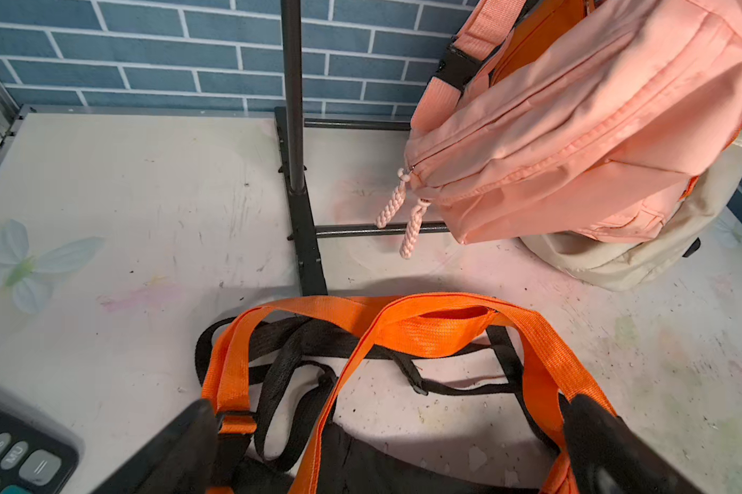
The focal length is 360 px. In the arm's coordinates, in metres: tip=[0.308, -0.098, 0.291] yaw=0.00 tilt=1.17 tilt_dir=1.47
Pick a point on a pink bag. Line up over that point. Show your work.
Pink bag: at (583, 121)
Going straight down, the gripper lands at: (318, 476)
Offset right in the picture ≈ 0.114 m
Offset up in the picture ≈ 0.141 m
Picture right, in the arm's axes = (cos(yaw), sin(yaw)) = (cos(0.00), sin(0.00)) = (1.000, 0.000)
Picture up, in the arm's axes = (-sin(yaw), cos(yaw)) = (0.000, 1.000)
Move = offset right × picture right + offset up × picture up = 0.114 × (1.000, 0.000) + 0.141 × (0.000, 1.000) = (0.114, 0.141) m
New position = tip + move = (0.308, -0.098) + (0.114, 0.141) = (0.422, 0.043) m
Distance to move = √(0.114² + 0.141²) = 0.181 m
Lined up to begin with (within 0.02 m)? 0.181 ≥ 0.02, so no
